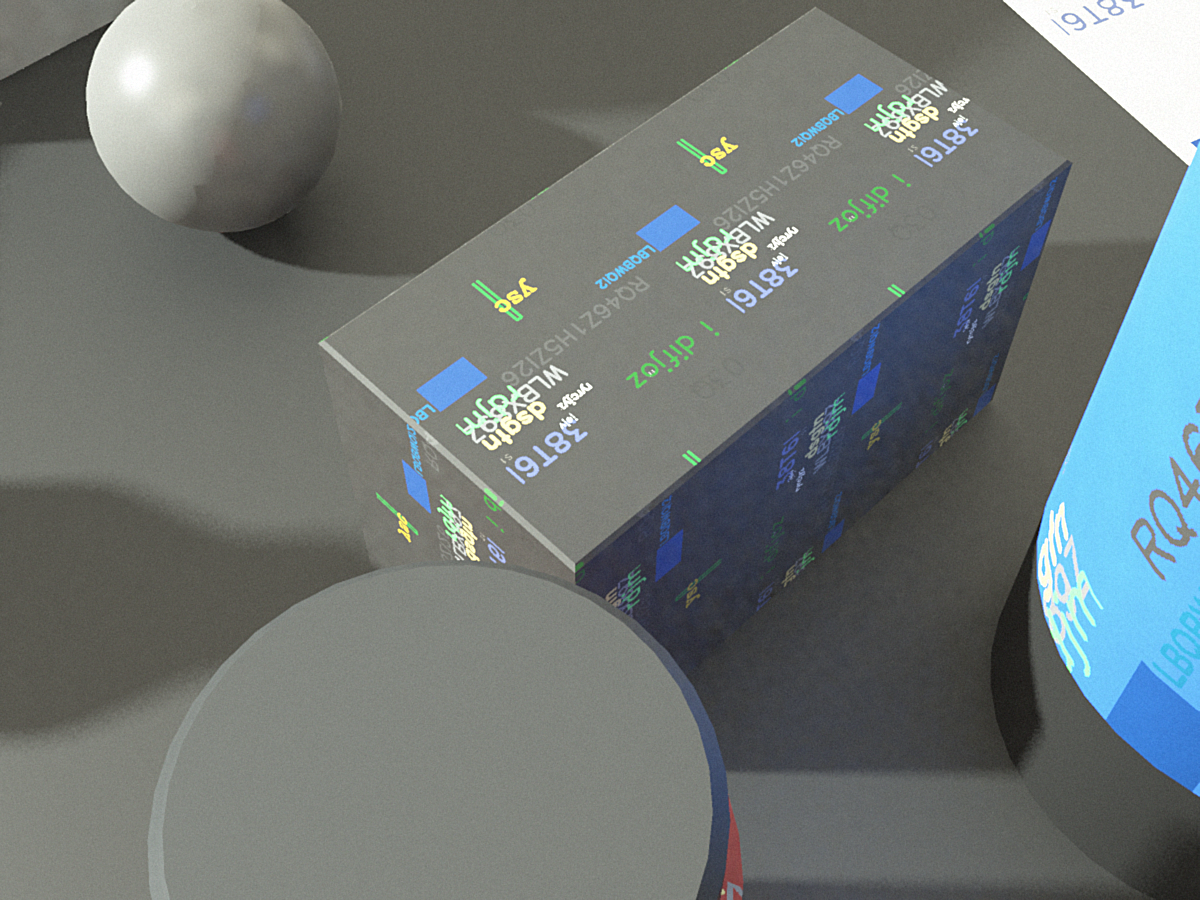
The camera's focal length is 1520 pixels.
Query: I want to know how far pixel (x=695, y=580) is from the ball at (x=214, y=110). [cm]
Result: 14.8 centimeters
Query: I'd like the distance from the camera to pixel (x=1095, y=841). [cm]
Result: 26.9 centimeters
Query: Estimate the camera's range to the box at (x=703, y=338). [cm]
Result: 25.2 centimeters
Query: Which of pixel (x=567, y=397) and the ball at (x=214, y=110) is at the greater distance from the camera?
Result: the ball at (x=214, y=110)
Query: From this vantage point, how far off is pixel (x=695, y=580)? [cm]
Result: 26.6 centimeters
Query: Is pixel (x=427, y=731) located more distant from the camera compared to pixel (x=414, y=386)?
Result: no
